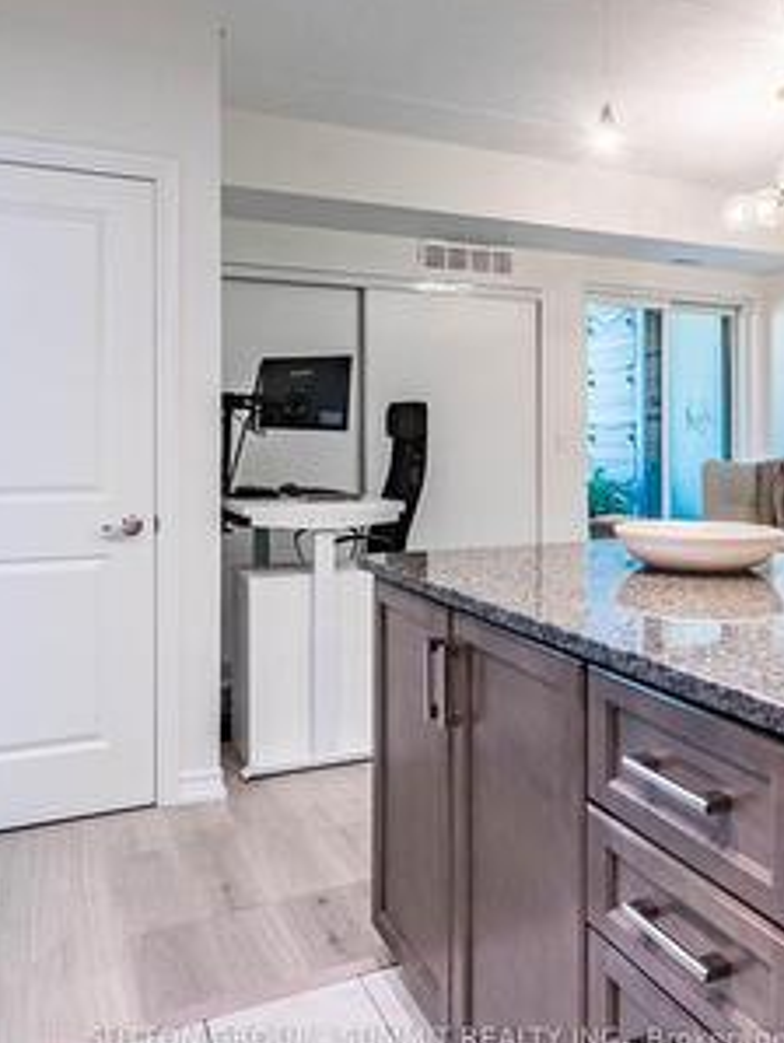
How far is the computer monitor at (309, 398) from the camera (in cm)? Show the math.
Edge pixels: (254, 391), (351, 391)
Physical span ≈ 37.9 cm
Apparent span = 351 - 254 = 97 px
Focal length ≈ 860 px
Depth = focal length * physical span / apparent span = 860 * 37.9 / 97 = 336.0 cm
